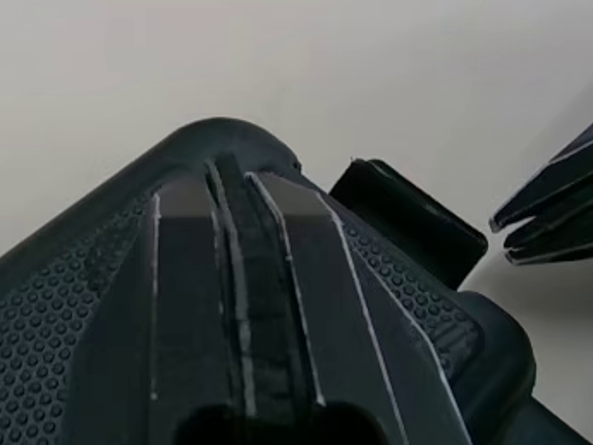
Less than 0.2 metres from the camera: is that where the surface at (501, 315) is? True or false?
true
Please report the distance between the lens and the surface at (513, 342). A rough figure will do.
0.11 metres
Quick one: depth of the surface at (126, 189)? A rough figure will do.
0.12 metres
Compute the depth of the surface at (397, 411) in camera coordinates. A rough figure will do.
0.06 metres
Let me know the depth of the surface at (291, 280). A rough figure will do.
0.07 metres
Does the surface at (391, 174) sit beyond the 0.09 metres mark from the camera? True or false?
true
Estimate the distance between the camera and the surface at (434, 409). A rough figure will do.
0.06 metres
